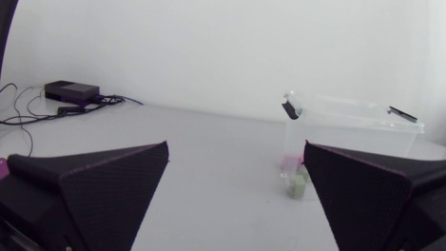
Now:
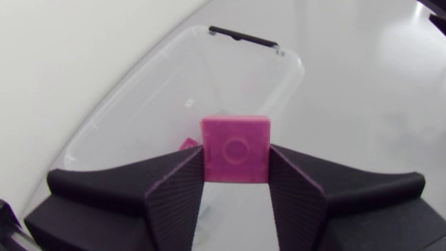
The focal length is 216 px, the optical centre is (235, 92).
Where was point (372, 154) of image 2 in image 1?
hidden
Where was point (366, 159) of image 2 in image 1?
hidden
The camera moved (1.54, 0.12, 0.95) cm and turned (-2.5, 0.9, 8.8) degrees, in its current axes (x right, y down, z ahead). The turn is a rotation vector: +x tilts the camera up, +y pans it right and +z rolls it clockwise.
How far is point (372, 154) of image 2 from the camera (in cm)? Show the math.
Match in image 1: hidden, so can't triangulate
Estimated depth ≈ 29.2 cm
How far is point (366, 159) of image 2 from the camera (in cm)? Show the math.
Match in image 1: hidden, so can't triangulate
Estimated depth ≈ 29.0 cm
